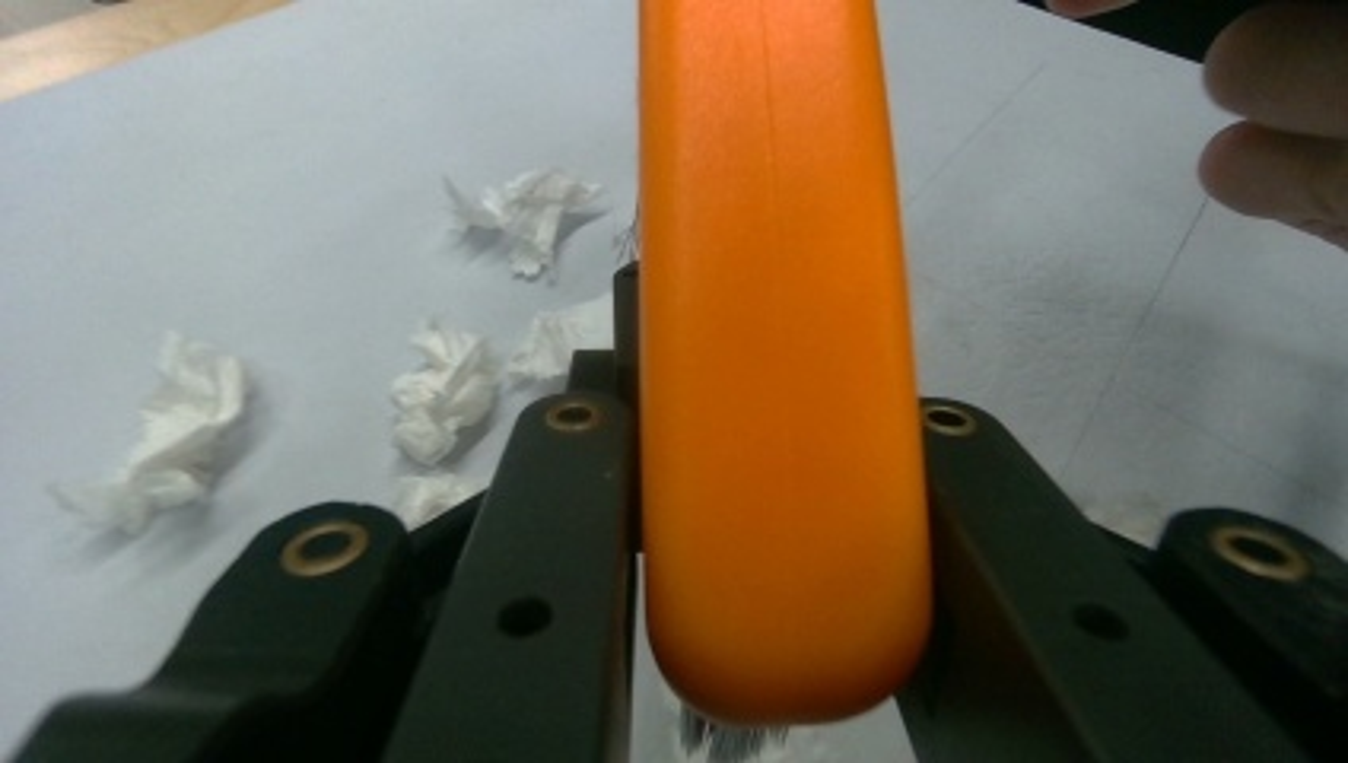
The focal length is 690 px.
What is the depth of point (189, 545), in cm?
17.0
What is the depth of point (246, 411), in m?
0.194
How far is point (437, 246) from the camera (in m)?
0.239
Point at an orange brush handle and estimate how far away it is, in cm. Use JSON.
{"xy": [790, 567], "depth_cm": 6.8}
